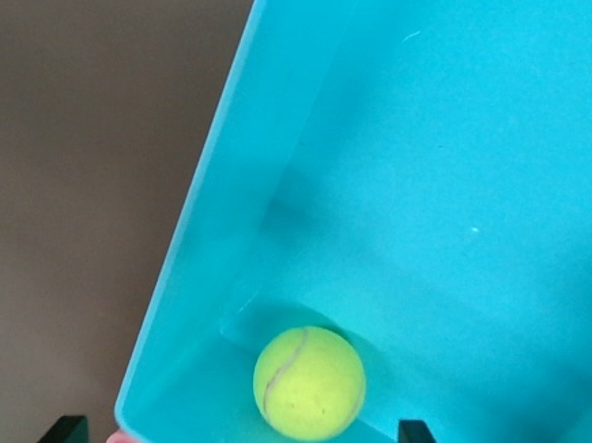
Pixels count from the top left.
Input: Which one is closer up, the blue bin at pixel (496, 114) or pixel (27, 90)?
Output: blue bin at pixel (496, 114)
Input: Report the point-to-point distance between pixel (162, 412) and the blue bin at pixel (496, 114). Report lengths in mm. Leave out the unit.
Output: 232
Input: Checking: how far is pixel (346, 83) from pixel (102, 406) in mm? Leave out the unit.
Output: 318
